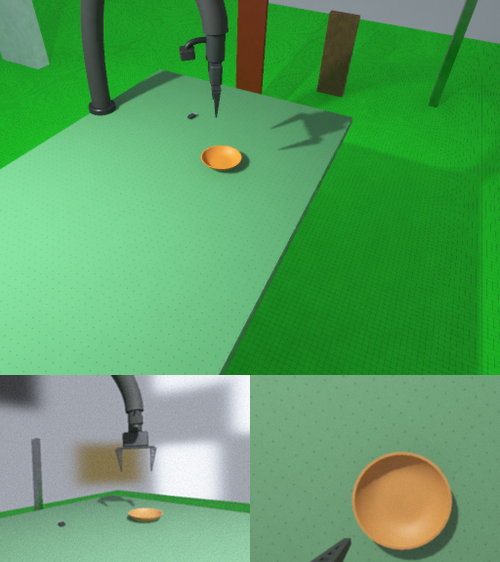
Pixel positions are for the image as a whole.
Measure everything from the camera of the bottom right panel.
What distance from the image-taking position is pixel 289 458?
1.111 ft

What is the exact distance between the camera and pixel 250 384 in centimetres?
33.3

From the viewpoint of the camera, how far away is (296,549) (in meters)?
0.355

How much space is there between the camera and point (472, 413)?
292 mm

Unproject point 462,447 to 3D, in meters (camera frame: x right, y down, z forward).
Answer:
(0.110, -0.026, 0.300)

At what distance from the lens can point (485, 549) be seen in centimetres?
31.3

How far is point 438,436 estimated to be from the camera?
0.993ft

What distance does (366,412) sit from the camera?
12.35 inches

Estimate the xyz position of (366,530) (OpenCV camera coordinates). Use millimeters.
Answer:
(-8, 74, 310)

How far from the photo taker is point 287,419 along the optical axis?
13.06 inches
